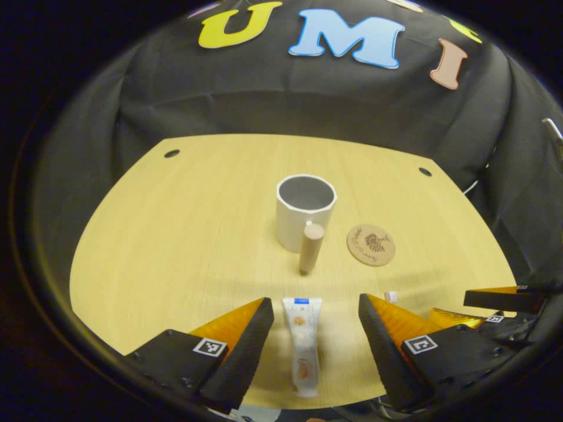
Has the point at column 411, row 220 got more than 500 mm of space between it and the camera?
No.
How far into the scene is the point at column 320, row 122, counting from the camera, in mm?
579 mm.
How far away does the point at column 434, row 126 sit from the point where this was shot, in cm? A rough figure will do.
44 cm.
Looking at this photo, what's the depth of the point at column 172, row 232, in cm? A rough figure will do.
28 cm.
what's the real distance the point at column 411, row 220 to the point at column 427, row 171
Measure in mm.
342 mm.
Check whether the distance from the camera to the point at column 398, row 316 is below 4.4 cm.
No.
